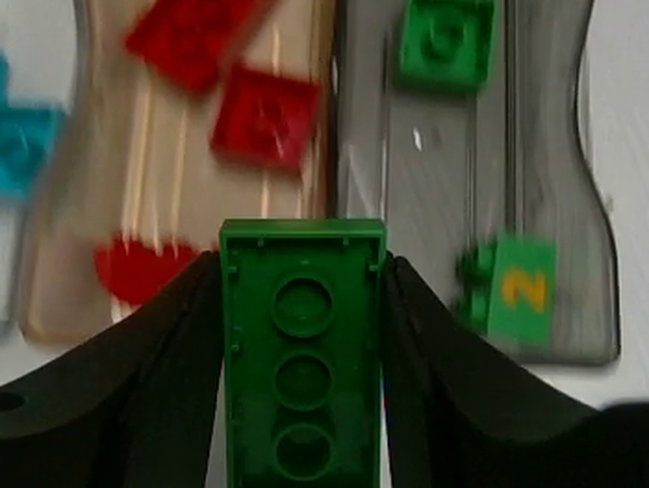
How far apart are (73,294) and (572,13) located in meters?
0.175

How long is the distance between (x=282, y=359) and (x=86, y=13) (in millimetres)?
138

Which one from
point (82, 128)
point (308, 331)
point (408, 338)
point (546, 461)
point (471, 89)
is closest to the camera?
point (546, 461)

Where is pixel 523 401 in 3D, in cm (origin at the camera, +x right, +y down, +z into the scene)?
(2.1, 1.7, 7.9)

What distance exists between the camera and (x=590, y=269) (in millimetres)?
206

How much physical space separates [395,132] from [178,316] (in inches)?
6.74

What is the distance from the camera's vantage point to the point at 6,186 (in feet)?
0.779

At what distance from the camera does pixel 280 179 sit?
263mm

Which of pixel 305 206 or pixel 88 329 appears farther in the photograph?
pixel 305 206

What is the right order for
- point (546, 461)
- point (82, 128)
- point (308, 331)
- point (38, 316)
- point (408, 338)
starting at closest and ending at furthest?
point (546, 461), point (408, 338), point (308, 331), point (38, 316), point (82, 128)

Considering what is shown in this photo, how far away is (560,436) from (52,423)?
0.046 meters

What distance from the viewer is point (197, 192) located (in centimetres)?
26.4

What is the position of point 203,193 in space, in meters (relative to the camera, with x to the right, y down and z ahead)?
(-0.044, -0.018, 0.264)

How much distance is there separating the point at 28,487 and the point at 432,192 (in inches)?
8.69

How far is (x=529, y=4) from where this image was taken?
0.873ft

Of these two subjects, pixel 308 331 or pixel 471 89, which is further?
pixel 471 89

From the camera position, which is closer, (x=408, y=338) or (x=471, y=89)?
(x=408, y=338)

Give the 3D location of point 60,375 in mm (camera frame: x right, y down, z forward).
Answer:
(-31, 16, 88)

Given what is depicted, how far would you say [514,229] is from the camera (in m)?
0.259

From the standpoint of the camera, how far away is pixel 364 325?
0.140 metres

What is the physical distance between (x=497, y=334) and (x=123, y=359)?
0.498 feet

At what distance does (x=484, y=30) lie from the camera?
0.825 ft

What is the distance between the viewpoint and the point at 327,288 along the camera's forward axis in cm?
13.5
